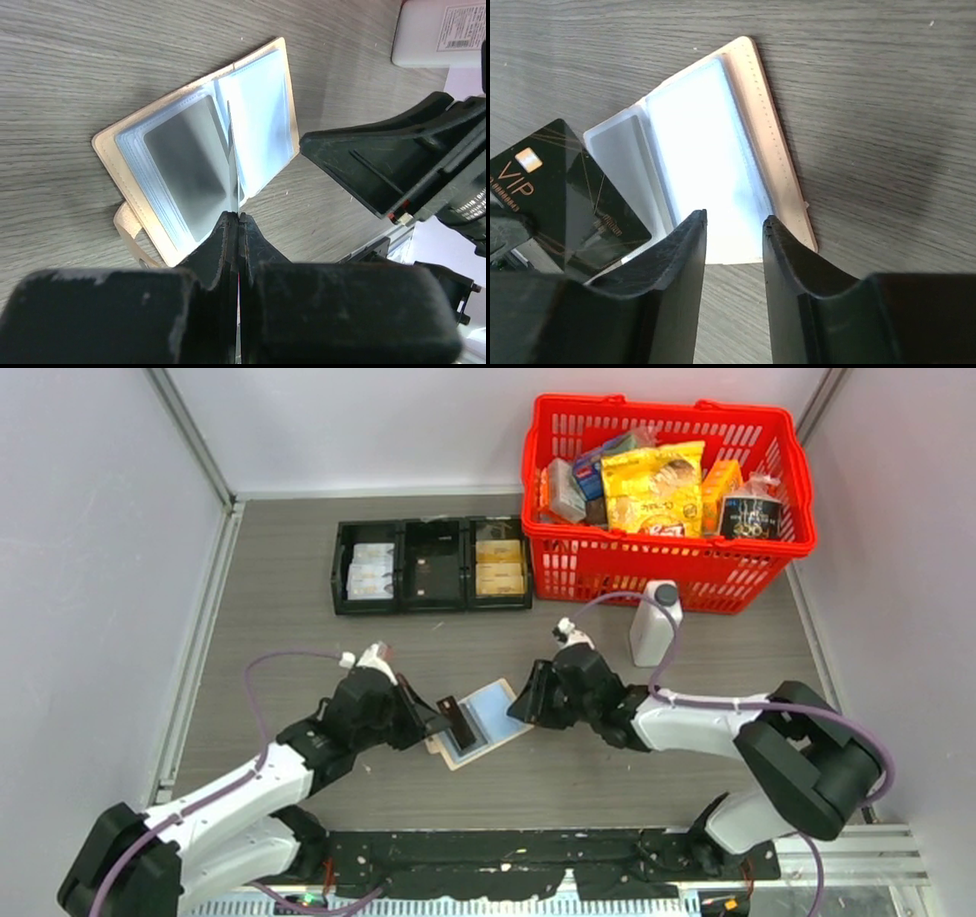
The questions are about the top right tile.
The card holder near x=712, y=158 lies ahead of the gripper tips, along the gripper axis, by 3 cm.
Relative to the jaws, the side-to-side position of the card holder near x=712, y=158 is 1 cm left.
